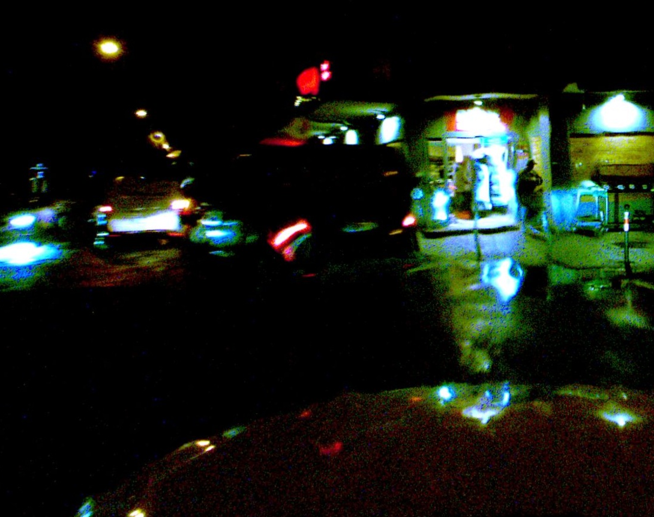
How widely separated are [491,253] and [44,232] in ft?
54.6

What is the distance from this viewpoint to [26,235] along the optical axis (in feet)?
73.5

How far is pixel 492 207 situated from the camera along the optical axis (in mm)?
18005

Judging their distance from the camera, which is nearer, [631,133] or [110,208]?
[631,133]

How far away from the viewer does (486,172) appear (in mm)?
17610

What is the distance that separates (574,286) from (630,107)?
472cm

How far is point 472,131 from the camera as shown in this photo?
49.2ft

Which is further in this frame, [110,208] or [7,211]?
[7,211]

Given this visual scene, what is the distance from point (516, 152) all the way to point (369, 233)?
8.98m

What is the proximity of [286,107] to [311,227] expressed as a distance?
2583 centimetres

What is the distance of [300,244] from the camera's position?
709 cm

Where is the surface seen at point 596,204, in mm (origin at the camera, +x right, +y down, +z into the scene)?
(6555, -1191, 13507)

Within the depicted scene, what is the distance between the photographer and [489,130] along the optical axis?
14.9 meters

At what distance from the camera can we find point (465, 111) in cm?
1494

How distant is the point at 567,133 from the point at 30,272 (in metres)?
11.4

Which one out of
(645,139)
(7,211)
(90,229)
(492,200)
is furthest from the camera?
(7,211)

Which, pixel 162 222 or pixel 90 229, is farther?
pixel 90 229

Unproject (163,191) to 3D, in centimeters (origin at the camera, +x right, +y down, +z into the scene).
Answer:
(-414, -180, 1712)

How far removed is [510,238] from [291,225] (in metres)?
6.92

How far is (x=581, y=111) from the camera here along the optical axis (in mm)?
13318

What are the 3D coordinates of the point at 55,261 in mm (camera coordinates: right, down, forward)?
(-5249, -61, 14031)

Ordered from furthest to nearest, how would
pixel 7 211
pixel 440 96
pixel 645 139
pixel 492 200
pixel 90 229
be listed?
pixel 7 211 → pixel 90 229 → pixel 492 200 → pixel 440 96 → pixel 645 139

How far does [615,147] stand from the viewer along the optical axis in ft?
43.4
